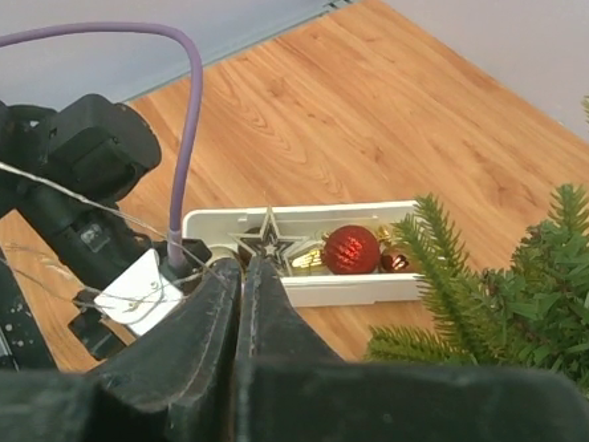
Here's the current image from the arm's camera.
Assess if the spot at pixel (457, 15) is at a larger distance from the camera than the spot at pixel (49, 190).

yes

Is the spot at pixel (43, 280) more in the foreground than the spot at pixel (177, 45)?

yes

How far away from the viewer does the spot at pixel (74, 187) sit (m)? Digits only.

0.394

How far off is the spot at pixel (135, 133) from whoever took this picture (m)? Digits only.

0.405

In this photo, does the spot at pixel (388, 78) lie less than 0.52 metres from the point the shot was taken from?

no

